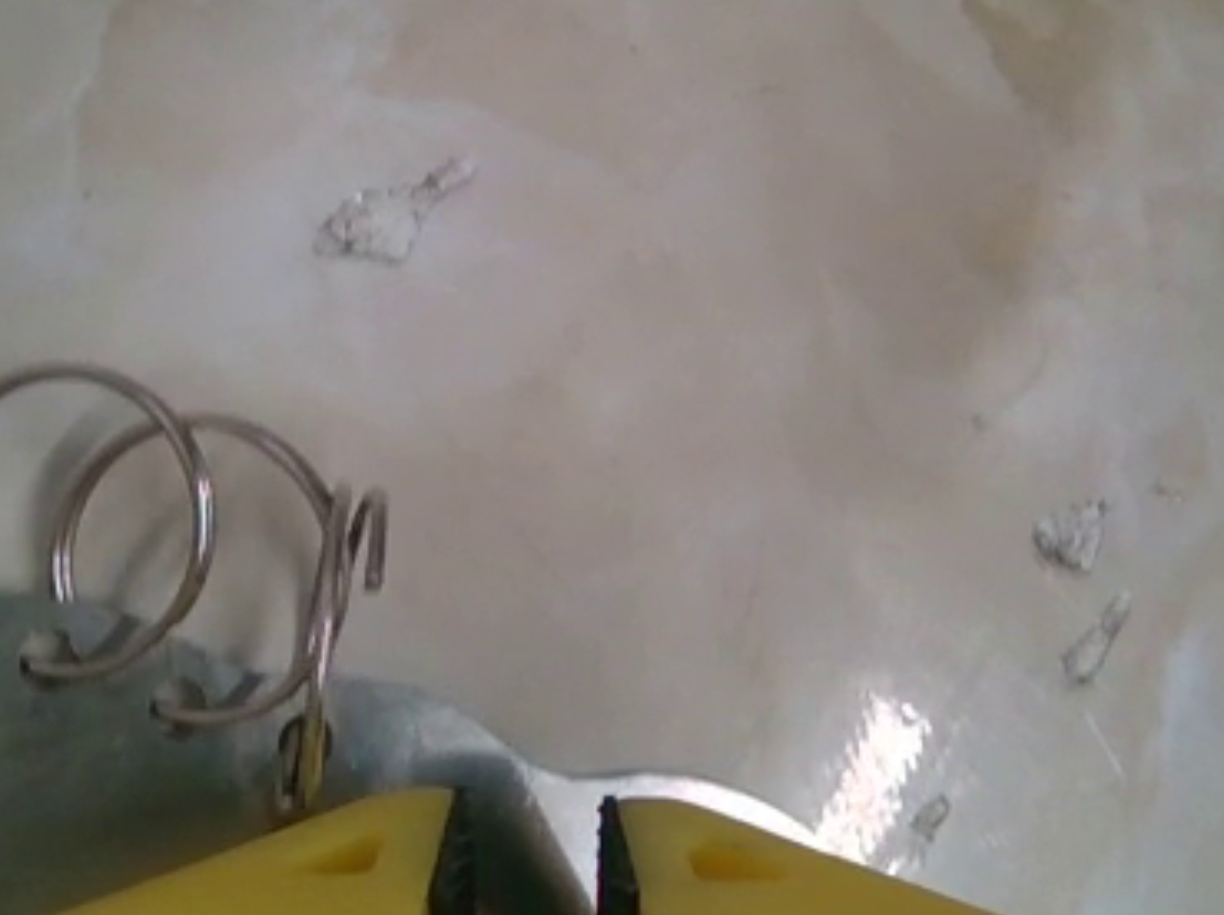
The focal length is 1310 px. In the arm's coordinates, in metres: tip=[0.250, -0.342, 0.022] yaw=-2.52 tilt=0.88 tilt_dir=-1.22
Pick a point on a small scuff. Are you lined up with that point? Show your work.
Small scuff: at (376, 223)
Going straight down, the gripper lands at: (507, 861)
Gap right in the picture ≈ -0.014 m
Gap up in the picture ≈ 0.053 m
Picture right, in the arm's axes = (cos(yaw), sin(yaw)) = (cos(-2.52), sin(-2.52)) = (-0.813, -0.582)
Picture up, in the arm's axes = (-sin(yaw), cos(yaw)) = (0.582, -0.813)
Move = gap right · picture right + gap up · picture up = -0.014 · (-0.813, -0.582) + 0.053 · (0.582, -0.813) = (0.042, -0.035) m
Goal = tip + move = (0.250, -0.342) + (0.042, -0.035) = (0.292, -0.377) m
Distance to move = √(0.042² + (-0.035)²) = 0.055 m
Lined up (within 0.02 m)? 0.055 ≥ 0.02, so no
